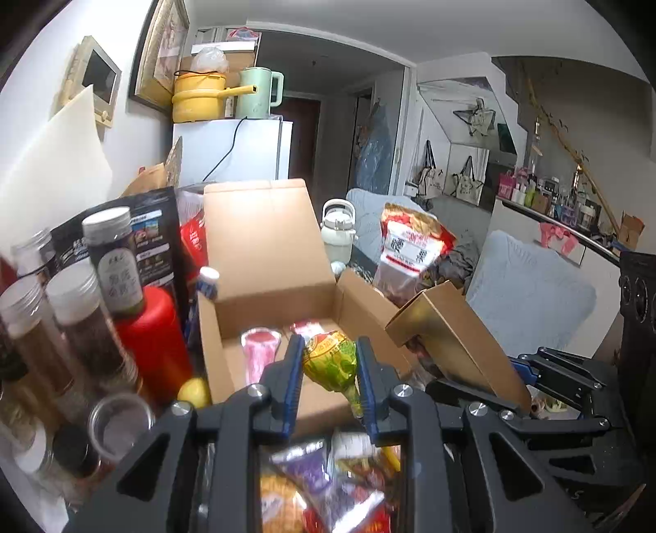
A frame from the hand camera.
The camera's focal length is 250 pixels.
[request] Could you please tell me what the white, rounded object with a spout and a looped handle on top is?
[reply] A kettle
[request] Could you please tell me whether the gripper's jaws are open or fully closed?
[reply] The gripper is open, with its jaws apart.
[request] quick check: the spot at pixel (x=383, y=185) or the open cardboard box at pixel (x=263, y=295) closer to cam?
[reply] The open cardboard box at pixel (x=263, y=295) is closer to the camera.
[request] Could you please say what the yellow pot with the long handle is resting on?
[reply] On top of the white fridge-like cabinet
